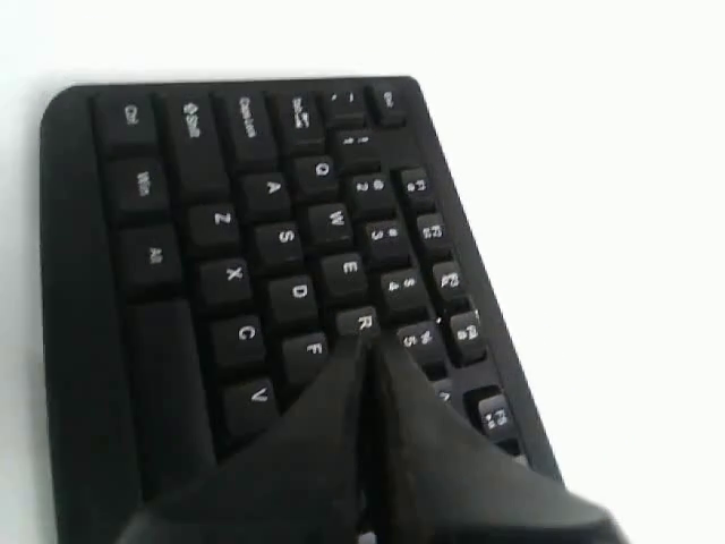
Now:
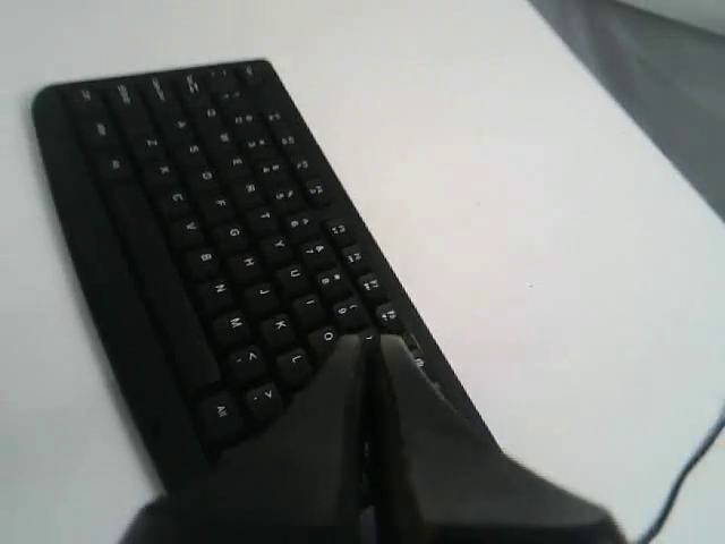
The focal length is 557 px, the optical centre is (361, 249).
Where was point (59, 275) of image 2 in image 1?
[26, 450]
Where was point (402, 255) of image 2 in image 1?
[574, 438]
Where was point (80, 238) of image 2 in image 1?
[70, 394]
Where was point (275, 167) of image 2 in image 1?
[411, 280]
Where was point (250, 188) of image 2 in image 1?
[367, 321]
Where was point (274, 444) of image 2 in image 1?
on the gripper
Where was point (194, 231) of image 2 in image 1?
[265, 404]
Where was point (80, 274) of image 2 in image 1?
[59, 466]
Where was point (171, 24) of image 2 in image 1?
out of view
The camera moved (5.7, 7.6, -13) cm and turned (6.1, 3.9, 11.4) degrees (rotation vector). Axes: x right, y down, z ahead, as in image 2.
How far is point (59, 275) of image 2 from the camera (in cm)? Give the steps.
Match in image 1: (26, 450)
Lens distortion: small
With the camera's turn undone = (26, 450) rotated by (-6.1, -3.9, -11.4) degrees = (10, 604)
Parallax in y = 604 − 275 = 329 px
Pixels from centre = 604 − 249 = 355 px
Depth = (focal length × move down − pixels from centre × move ahead) ÷ parallax = (557 × 7.6 − 355 × (-13)) ÷ 329 = (4233.2 − (-4615)) ÷ 329 = 8848.2 ÷ 329 = 26.9 cm
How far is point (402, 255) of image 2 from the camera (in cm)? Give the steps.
Match in image 1: (574, 438)
Lens distortion: small
With the camera's turn undone = (574, 438) rotated by (-6.1, -3.9, -11.4) degrees = (578, 457)
Parallax in y = 457 − 255 = 202 px
Pixels from centre = 457 − 249 = 208 px
Depth = (focal length × move down − pixels from centre × move ahead) ÷ parallax = (557 × 7.6 − 208 × (-13)) ÷ 202 = (4233.2 − (-2704)) ÷ 202 = 6937.2 ÷ 202 = 34.3 cm
